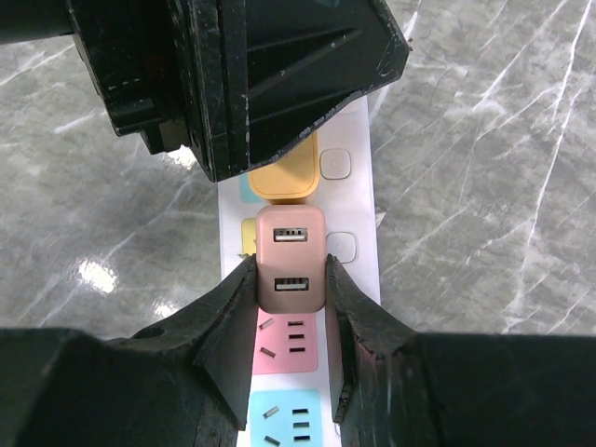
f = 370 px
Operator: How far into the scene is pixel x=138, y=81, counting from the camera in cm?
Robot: Roughly 8.3 cm
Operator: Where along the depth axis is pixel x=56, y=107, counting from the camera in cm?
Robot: Roughly 21.8 cm
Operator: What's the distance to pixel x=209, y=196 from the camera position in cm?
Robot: Roughly 21.3 cm
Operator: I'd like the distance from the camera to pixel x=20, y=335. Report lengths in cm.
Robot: Roughly 3.5 cm
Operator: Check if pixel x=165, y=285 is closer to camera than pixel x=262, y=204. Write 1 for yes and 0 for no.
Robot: 0
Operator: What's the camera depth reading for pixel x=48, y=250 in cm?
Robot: Roughly 21.1 cm
